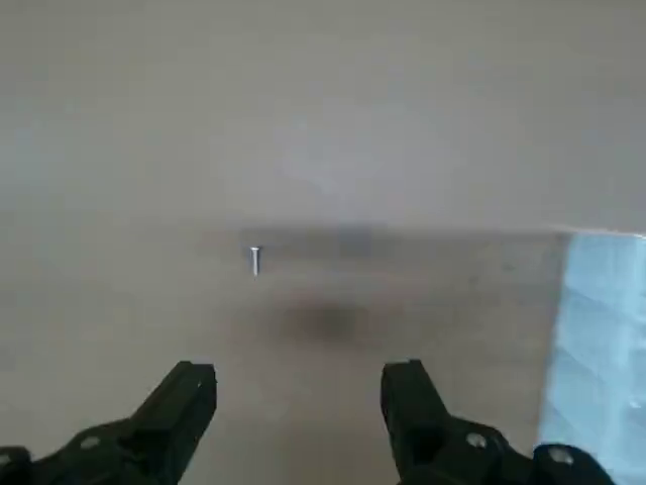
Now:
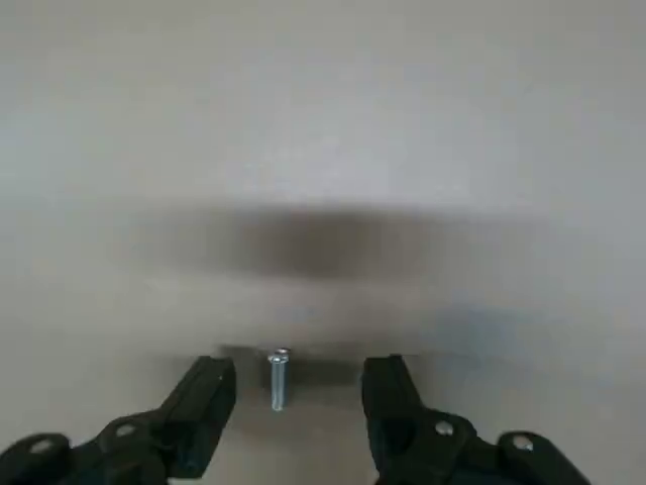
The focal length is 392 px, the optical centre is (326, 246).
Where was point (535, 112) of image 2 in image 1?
[365, 131]
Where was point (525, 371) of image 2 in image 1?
[369, 251]
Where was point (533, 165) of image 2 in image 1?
[366, 155]
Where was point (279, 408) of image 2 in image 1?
[255, 273]
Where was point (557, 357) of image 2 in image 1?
[383, 243]
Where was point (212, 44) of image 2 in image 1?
[220, 105]
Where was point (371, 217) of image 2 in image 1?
[294, 181]
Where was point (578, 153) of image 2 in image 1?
[385, 149]
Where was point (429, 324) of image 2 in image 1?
[323, 230]
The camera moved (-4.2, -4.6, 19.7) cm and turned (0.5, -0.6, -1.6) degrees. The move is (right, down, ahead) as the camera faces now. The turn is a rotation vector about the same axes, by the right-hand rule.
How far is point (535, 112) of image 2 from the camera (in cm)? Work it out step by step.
In image 1: (365, 131)
Lens distortion: small
Corrected for the turn = (365, 131) rotated by (-0.5, 0.6, 1.6) degrees = (372, 136)
Parallax in x = 372 - 535 = -163 px
Pixels from centre = 372 - 326 = 46 px
Depth = (focal length × move right - pixels from centre × move ahead) / parallax = (392 × (-4.2) - 46 × 19.7) / (-163) = (-1646.4 - 906.2) / (-163) = -2552.6 / (-163) = 15.7 cm
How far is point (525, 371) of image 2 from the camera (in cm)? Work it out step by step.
In image 1: (369, 251)
Lens distortion: small
Corrected for the turn = (369, 251) rotated by (-0.5, 0.6, 1.6) degrees = (373, 256)
Parallax in x = 373 - 525 = -152 px
Pixels from centre = 373 - 326 = 47 px
Depth = (focal length × move right - pixels from centre × move ahead) / parallax = (392 × (-4.2) - 47 × 19.7) / (-152) = (-1646.4 - 925.9) / (-152) = -2572.3 / (-152) = 16.9 cm
